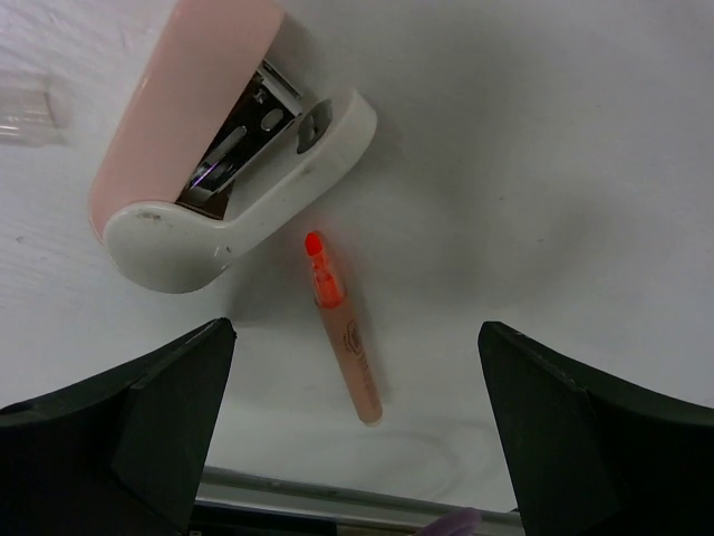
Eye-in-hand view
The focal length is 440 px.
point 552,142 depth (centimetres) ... 11.3
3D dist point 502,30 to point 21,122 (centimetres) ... 10.9
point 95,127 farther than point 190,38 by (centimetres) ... 3.1
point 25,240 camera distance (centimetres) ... 12.2
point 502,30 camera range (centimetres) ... 9.3
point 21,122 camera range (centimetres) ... 9.9
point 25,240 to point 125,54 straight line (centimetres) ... 6.5
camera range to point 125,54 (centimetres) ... 9.1
